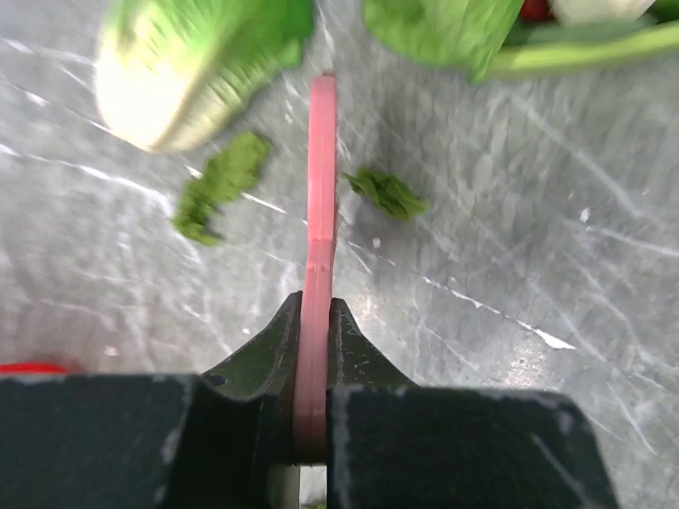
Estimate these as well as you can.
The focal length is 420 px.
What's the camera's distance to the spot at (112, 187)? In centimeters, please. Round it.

37 cm

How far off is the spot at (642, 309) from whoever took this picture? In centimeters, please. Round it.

27 cm

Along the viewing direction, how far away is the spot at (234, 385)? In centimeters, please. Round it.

7 cm

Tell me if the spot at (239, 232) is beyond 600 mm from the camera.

No

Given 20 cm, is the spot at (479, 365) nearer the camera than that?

No

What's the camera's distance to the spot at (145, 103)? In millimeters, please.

282 mm

